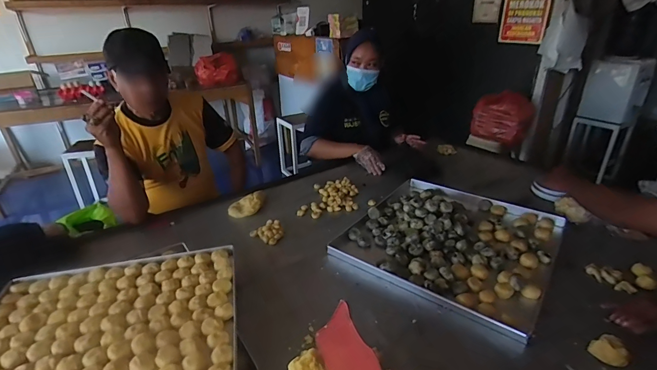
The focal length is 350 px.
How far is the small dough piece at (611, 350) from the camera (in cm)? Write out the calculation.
Edges: (591, 340), (629, 363)
Real size ≈ 8.2 cm
Size in the image = √((629 - 591)² + (363 - 340)²) = 44 px
Distance = focal length × real size / size in the image = 350 × 8.2 / 44 = 65.2 cm
